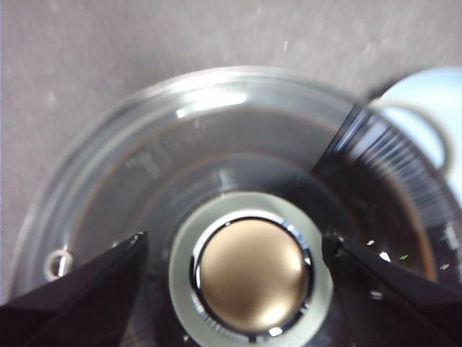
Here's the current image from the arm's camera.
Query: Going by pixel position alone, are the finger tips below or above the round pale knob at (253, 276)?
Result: above
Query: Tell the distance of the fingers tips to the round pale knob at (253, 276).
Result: approximately 1.9cm
